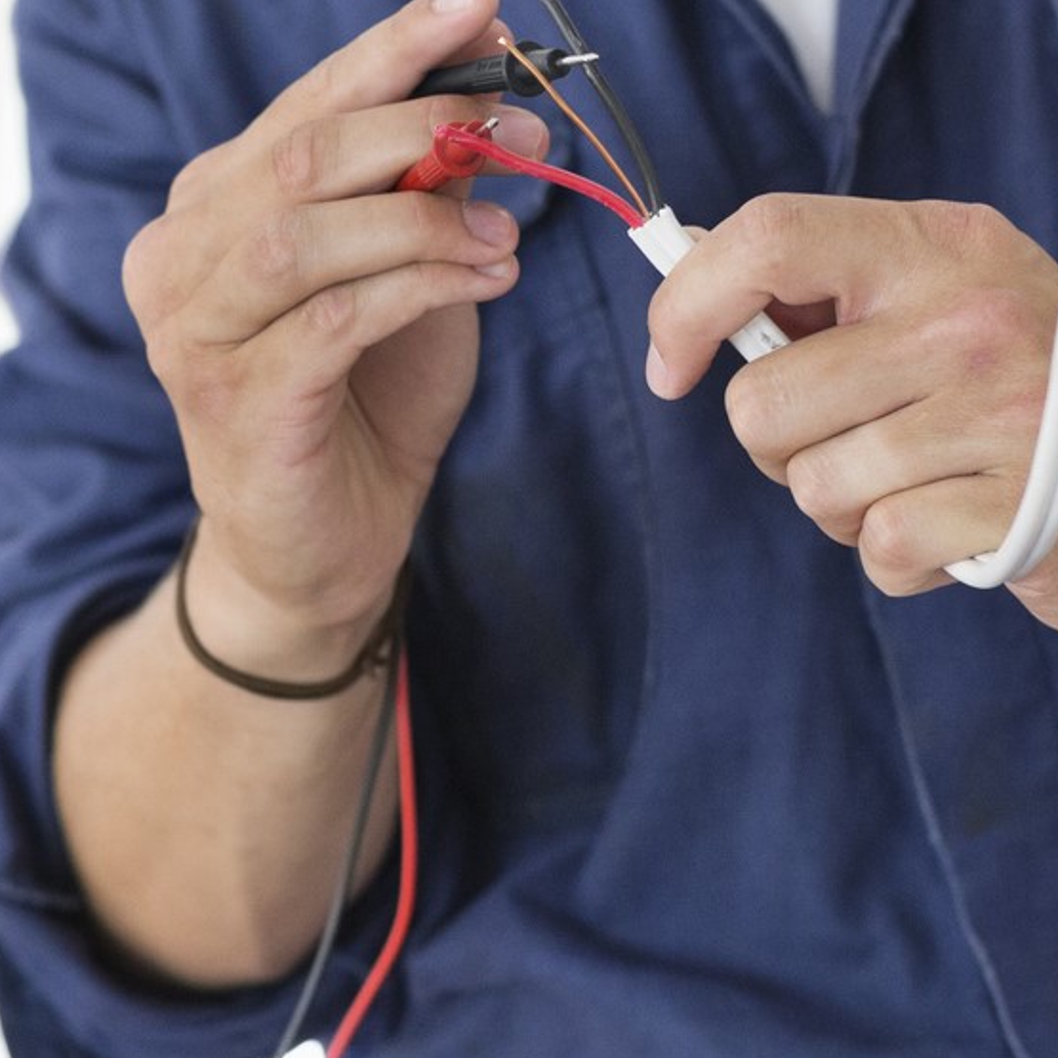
How much distance separates the camera from the surface at <996, 1055>?
117.6 cm.

Given the surface at <201, 307> and the surface at <1049, 771>, return the one closer to the camera.
The surface at <201, 307>.

what depth is the black leather bracelet at pixel <296, 689> at
115.3 cm.

Say the depth of the surface at <767, 696>.
117.4 cm.

Any idea how far the surface at <201, 307> is from the black leather bracelet at pixel <296, 689>?
16.8 cm.

If you stretched a string from the surface at <996, 1055> straight to the surface at <767, 696>, how long would it be?
11.5 cm.

